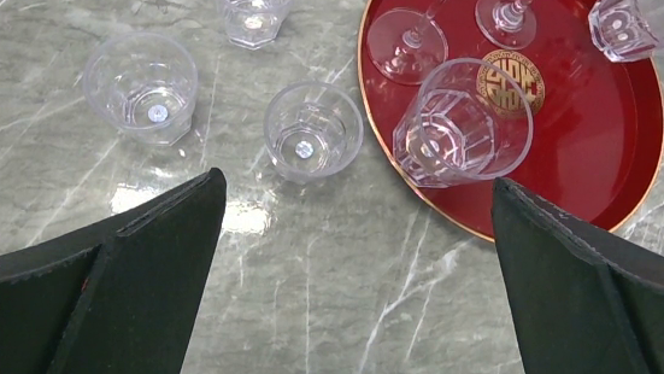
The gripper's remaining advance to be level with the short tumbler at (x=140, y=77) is 7 inches.
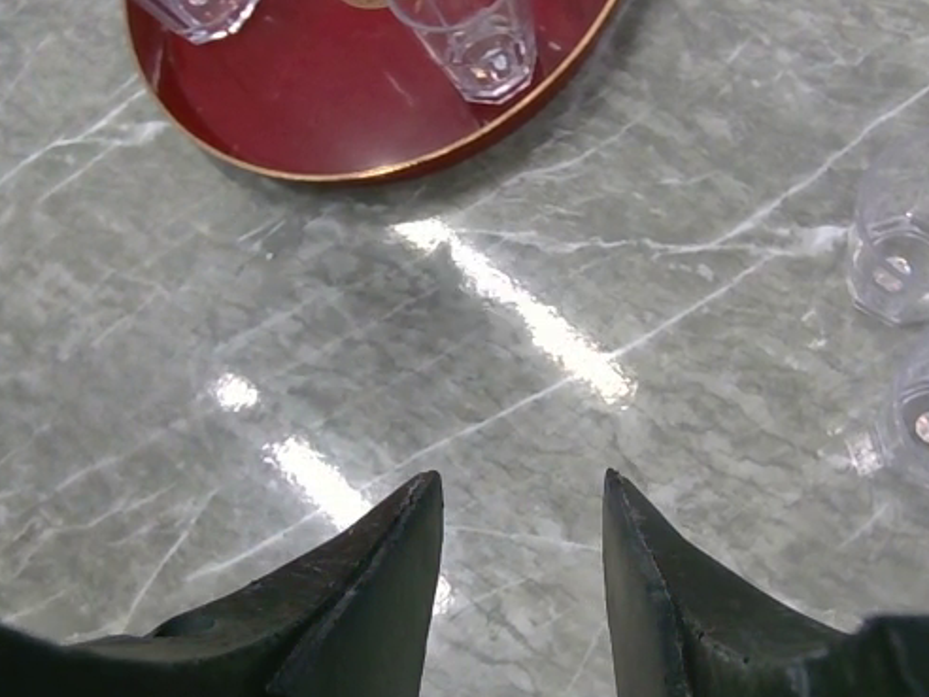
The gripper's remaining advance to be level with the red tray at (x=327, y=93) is 12 inches.
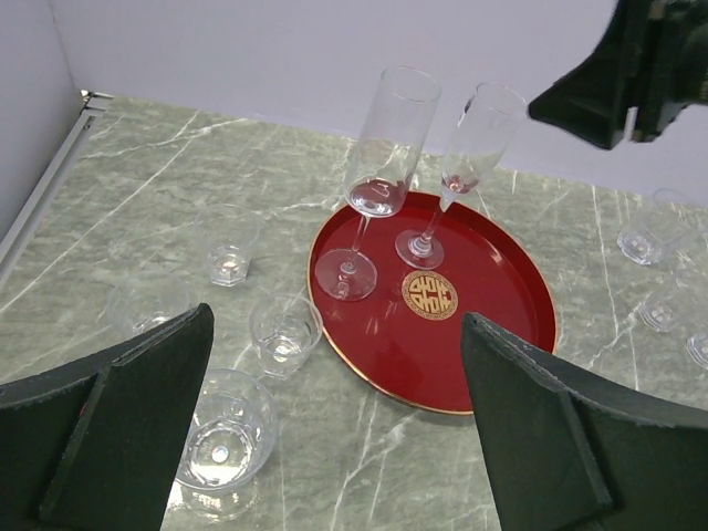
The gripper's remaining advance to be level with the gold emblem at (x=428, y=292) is 9 inches.
